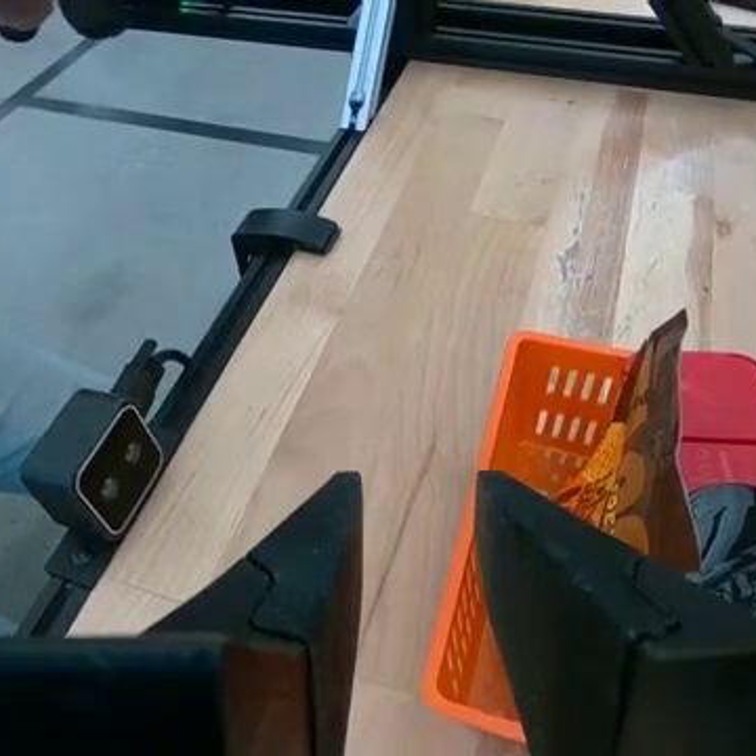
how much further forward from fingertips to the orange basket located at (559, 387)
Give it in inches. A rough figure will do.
Approx. 6 in.
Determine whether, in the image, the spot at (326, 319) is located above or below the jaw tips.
In the image, the spot at (326, 319) is above the jaw tips.
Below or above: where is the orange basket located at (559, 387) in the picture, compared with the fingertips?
The orange basket located at (559, 387) appears above the fingertips in the picture.
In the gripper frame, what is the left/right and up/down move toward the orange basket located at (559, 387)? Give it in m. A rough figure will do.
The gripper should go 0.07 m to the right and 0.04 m down.
